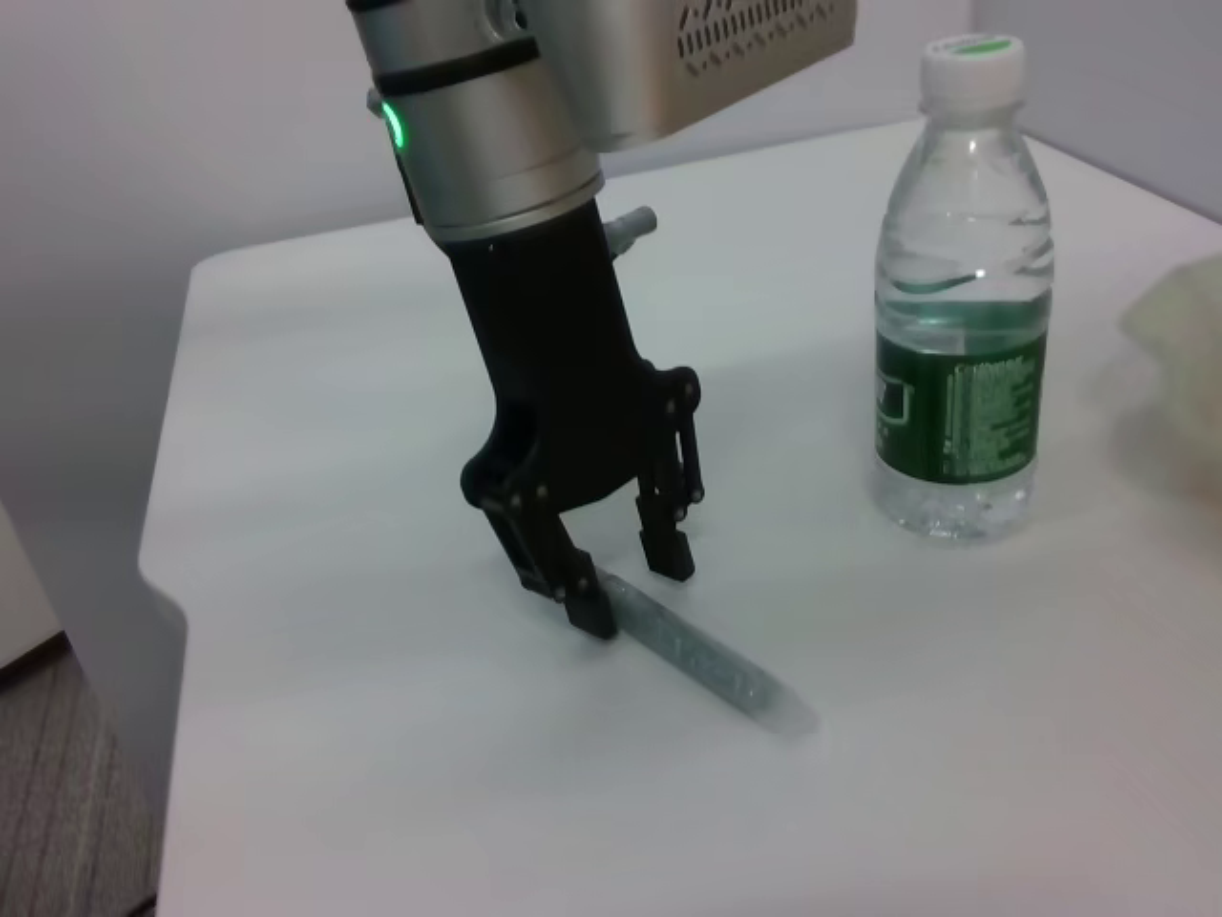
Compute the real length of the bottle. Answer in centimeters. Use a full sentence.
At full length, the bottle measures close to 17.8 cm.
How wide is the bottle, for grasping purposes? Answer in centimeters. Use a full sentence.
The real-world width of the bottle is close to 5.7 cm.
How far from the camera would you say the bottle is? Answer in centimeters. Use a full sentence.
From the viewpoint of this photo, the bottle is 38.5 cm away.
